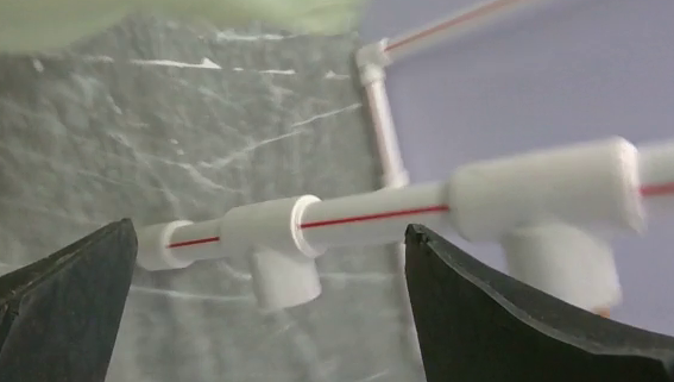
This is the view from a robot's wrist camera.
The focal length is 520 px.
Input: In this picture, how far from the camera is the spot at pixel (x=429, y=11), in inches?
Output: ~25.5 inches
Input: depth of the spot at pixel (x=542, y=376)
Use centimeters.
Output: ~7.3 centimeters
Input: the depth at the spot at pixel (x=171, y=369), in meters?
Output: ~0.393 meters
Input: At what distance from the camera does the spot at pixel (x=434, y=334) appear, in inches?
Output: ~4.8 inches
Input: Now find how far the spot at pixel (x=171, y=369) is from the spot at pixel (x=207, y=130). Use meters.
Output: ~0.205 meters
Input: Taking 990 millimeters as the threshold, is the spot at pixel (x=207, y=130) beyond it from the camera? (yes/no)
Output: no
